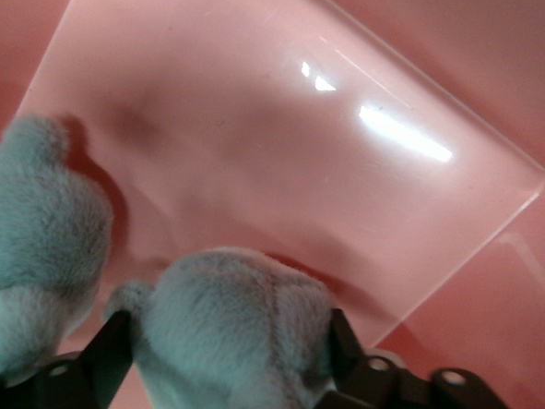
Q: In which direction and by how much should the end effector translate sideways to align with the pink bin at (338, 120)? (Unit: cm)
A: 4.9 cm right, roughly.
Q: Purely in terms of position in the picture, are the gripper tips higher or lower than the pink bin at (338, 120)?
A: The gripper tips are lower in the picture.
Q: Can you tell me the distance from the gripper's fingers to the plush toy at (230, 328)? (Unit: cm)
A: Roughly 5.0 cm.
